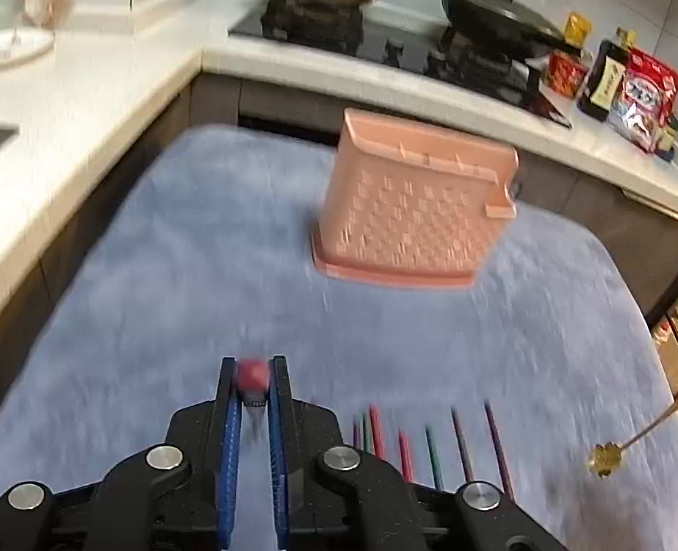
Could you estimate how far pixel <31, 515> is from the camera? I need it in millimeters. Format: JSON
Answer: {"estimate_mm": 55}
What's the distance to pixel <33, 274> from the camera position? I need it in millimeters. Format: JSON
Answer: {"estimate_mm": 353}
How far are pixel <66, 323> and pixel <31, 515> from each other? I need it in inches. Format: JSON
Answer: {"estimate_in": 12.5}
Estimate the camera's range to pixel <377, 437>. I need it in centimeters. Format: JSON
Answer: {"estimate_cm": 33.4}
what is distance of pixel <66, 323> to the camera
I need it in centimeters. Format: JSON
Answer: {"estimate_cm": 32.0}
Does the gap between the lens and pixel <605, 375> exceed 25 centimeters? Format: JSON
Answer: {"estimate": true}
